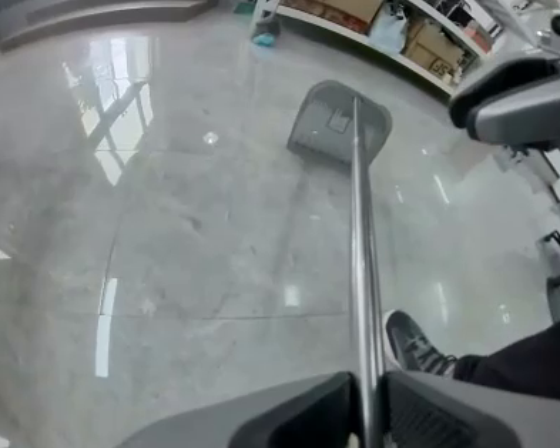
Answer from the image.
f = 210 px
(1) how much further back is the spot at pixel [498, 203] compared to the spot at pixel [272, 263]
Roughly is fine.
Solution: My estimate is 43 centimetres.
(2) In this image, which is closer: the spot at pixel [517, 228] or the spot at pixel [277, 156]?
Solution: The spot at pixel [277, 156] is nearer.
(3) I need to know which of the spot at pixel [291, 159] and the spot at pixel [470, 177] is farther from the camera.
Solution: Probably the spot at pixel [470, 177].
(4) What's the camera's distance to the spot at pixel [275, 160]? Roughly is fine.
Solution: Estimated at 64 centimetres.
